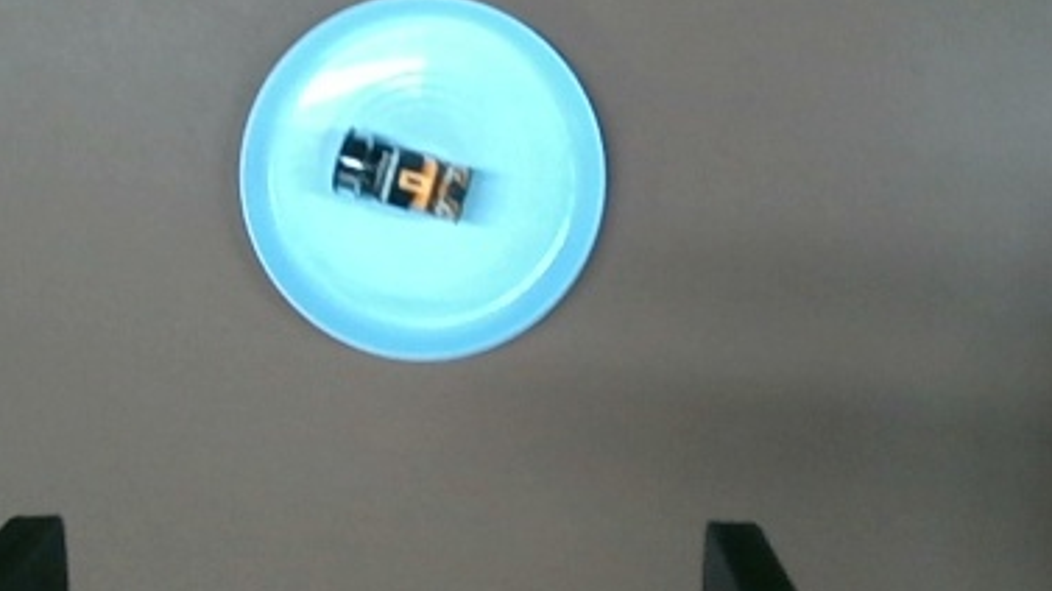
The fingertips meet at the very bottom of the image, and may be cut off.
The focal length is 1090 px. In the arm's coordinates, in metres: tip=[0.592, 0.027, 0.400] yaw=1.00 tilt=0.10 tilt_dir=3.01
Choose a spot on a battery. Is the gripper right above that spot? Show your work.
Battery: at (406, 177)
Spot straight below the gripper: (469, 295)
Error right in the image: about -0.030 m
Error up in the image: about 0.063 m
Image right, in the arm's axes = (cos(yaw), sin(yaw)) = (cos(1.00), sin(1.00)) = (0.540, 0.841)
Image up, in the arm's axes = (-sin(yaw), cos(yaw)) = (-0.841, 0.540)
Move = error right * image right + error up * image up = -0.030 * (0.540, 0.841) + 0.063 * (-0.841, 0.540) = (-0.069, 0.009) m
New position = tip + move = (0.592, 0.027) + (-0.069, 0.009) = (0.523, 0.036) m
Distance to move = sqrt((-0.069)^2 + 0.009^2) = 0.070 m
Lined up (within 0.02 m)? 0.070 >= 0.02, so no
